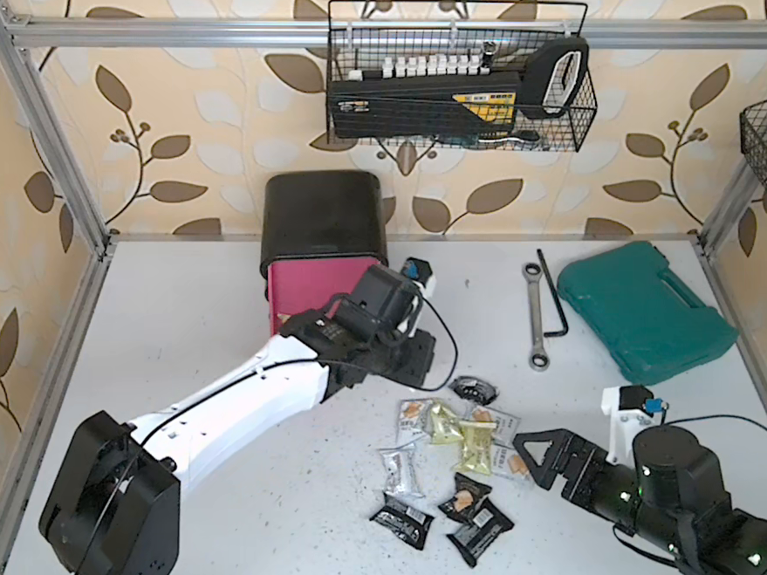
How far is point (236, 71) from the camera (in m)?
0.999
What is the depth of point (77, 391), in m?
1.047
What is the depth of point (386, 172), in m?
1.147
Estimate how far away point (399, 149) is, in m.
1.110
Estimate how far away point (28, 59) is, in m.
0.980
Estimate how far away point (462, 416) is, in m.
0.983
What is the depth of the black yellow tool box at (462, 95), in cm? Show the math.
Edge pixels: (457, 53), (466, 137)
Physical size ≈ 10.8 cm
Apparent size = √((466 − 457)² + (137 − 53)²) = 84 px
Focal length ≈ 640 px
Depth = focal length × physical size / apparent size = 640 × 10.8 / 84 = 82.3 cm
